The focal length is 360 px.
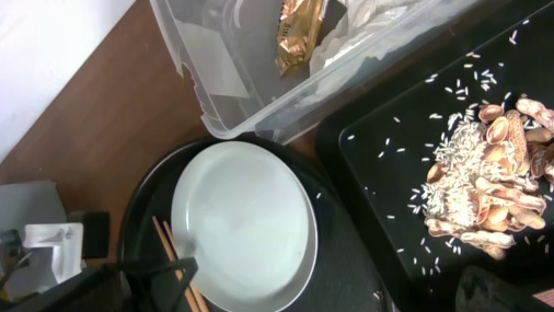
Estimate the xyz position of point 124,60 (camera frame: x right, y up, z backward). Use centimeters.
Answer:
(-21.0, 13.2, -49.3)

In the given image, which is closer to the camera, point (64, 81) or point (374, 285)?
point (374, 285)

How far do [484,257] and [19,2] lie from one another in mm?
542

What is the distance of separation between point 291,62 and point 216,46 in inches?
3.25

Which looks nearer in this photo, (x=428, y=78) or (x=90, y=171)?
(x=428, y=78)

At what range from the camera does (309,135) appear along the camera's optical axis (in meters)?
0.36

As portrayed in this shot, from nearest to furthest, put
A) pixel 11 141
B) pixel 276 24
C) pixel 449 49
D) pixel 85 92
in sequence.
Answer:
pixel 449 49, pixel 276 24, pixel 85 92, pixel 11 141

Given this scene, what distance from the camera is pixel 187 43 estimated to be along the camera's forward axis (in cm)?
31.3

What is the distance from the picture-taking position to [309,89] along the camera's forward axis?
0.841ft

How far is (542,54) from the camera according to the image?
26.3 centimetres

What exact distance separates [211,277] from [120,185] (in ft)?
0.64

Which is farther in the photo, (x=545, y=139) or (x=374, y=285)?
(x=374, y=285)

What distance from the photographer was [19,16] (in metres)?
0.42

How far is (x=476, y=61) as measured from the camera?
284 millimetres

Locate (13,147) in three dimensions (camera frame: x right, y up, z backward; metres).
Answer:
(-0.470, 0.016, -0.642)

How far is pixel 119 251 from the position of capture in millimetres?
479

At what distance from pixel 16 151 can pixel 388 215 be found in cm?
64.8

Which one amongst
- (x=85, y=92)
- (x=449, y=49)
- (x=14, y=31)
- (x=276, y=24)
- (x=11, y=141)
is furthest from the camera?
(x=11, y=141)

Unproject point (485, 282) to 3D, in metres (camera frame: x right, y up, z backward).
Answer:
(0.049, -0.030, -0.081)

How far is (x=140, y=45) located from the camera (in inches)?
18.74

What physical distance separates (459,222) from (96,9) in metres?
0.49

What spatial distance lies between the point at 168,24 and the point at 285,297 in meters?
0.29

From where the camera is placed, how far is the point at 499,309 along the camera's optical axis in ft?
0.24
